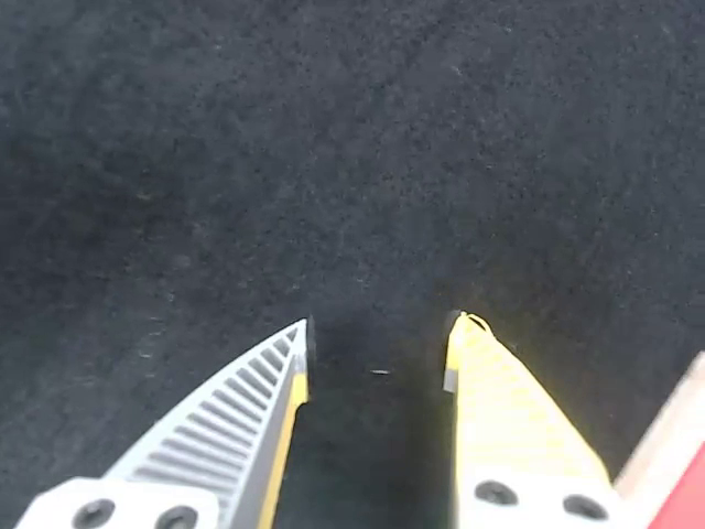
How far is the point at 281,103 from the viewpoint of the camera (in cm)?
14.0

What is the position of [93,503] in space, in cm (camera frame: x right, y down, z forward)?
(-3.5, 3.4, 7.0)

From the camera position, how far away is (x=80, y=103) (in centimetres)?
12.9

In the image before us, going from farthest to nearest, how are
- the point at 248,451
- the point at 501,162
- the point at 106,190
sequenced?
the point at 501,162 → the point at 106,190 → the point at 248,451

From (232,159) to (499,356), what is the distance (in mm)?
85

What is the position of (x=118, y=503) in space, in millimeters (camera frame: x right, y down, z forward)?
(-31, 34, 70)

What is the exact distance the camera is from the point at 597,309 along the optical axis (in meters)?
0.159

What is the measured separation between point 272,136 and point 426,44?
54 millimetres

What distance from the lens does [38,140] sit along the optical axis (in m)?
0.127

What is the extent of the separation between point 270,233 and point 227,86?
0.136 feet

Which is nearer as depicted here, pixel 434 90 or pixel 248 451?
pixel 248 451

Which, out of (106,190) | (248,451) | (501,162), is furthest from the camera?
(501,162)

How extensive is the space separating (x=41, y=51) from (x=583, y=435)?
0.189 m

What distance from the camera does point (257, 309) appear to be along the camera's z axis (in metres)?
0.137

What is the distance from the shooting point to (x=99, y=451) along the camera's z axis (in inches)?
5.06

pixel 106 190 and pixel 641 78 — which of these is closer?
pixel 106 190

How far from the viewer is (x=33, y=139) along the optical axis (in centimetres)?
12.7

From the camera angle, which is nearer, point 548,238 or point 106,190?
point 106,190

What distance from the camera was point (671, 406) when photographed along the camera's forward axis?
0.163 meters

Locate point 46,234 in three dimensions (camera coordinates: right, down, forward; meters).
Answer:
(-0.074, -0.006, 0.127)

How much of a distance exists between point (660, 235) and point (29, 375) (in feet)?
0.624

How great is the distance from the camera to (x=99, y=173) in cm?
13.0

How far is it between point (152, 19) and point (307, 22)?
42 mm
